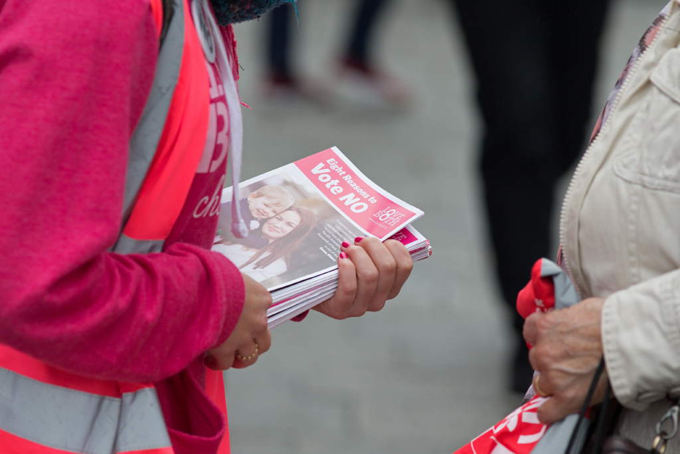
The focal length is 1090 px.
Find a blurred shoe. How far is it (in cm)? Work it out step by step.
Location: (369, 86)
Edges: (336, 74), (411, 102)
Size in the image = √((411 − 336)² + (102 − 74)²) = 80 px
Physical size ≈ 22.9 cm
Depth = focal length × physical size ÷ size in the image = 1090 × 22.9 ÷ 80 = 312.0 cm
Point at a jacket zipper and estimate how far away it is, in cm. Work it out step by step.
Location: (592, 145)
Edges: (572, 282), (670, 10)
Size in the image = √((670 − 572)² + (282 − 10)²) = 289 px
Physical size ≈ 25.7 cm
Depth = focal length × physical size ÷ size in the image = 1090 × 25.7 ÷ 289 = 96.9 cm
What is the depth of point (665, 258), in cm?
91.6
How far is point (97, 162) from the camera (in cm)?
80.0
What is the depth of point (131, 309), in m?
0.840
